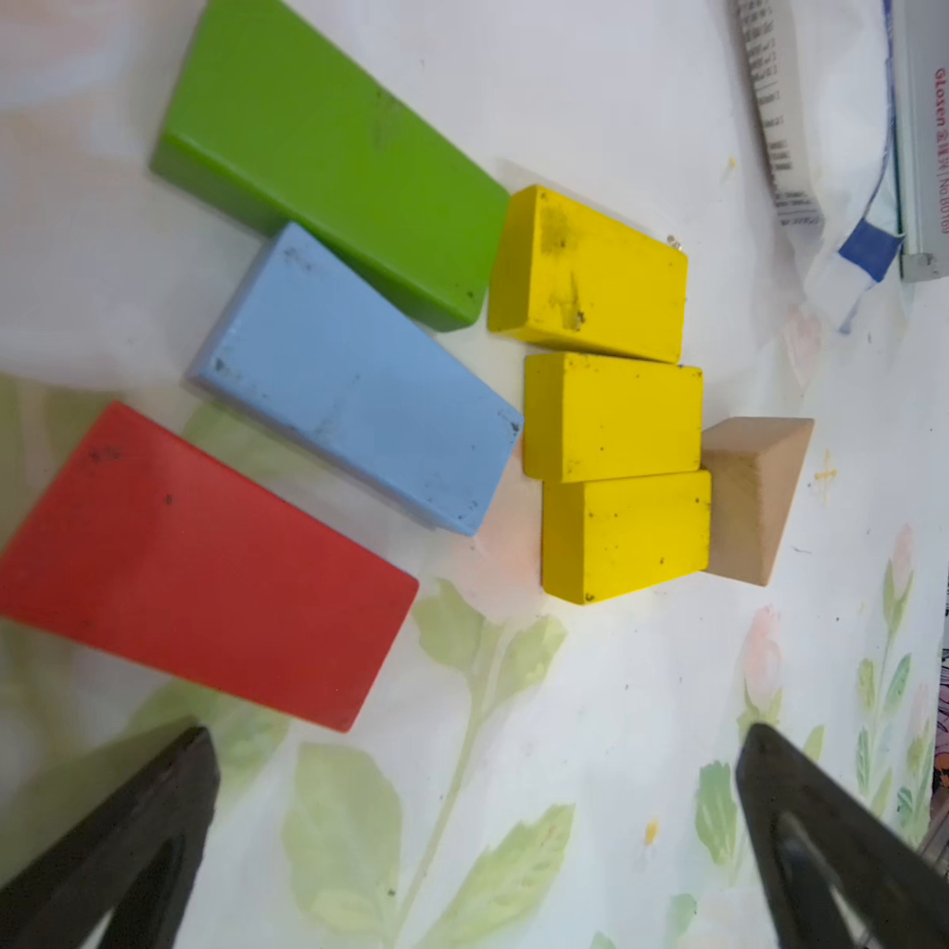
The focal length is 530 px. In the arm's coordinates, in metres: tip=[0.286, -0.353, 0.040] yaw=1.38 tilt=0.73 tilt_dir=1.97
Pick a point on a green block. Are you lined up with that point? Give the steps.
Green block: pixel (287, 140)
Going straight down, the gripper lands at: (396, 682)
Offset right in the image ≈ -0.025 m
Offset up in the image ≈ 0.101 m
Image right, in the arm's axes = (cos(yaw), sin(yaw)) = (cos(1.38), sin(1.38)) = (0.190, 0.982)
Image up, in the arm's axes = (-sin(yaw), cos(yaw)) = (-0.982, 0.190)
Move = offset right × image right + offset up × image up = -0.025 × (0.190, 0.982) + 0.101 × (-0.982, 0.190) = (-0.104, -0.005) m
Goal = tip + move = (0.286, -0.353) + (-0.104, -0.005) = (0.182, -0.358) m
Length of the move = √((-0.104)² + (-0.005)²) = 0.104 m
Lined up (within 0.02 m)? 0.104 ≥ 0.02, so no
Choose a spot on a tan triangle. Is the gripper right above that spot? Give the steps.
Tan triangle: pixel (750, 449)
Going straight down, the gripper lands at: (396, 682)
Offset right in the image ≈ 0.111 m
Offset up in the image ≈ 0.046 m
Image right, in the arm's axes = (cos(yaw), sin(yaw)) = (cos(1.38), sin(1.38)) = (0.190, 0.982)
Image up, in the arm's axes = (-sin(yaw), cos(yaw)) = (-0.982, 0.190)
Move = offset right × image right + offset up × image up = 0.111 × (0.190, 0.982) + 0.046 × (-0.982, 0.190) = (-0.024, 0.118) m
Goal = tip + move = (0.286, -0.353) + (-0.024, 0.118) = (0.262, -0.235) m
Length of the move = √((-0.024)² + 0.118²) = 0.120 m
Lined up (within 0.02 m)? 0.120 ≥ 0.02, so no
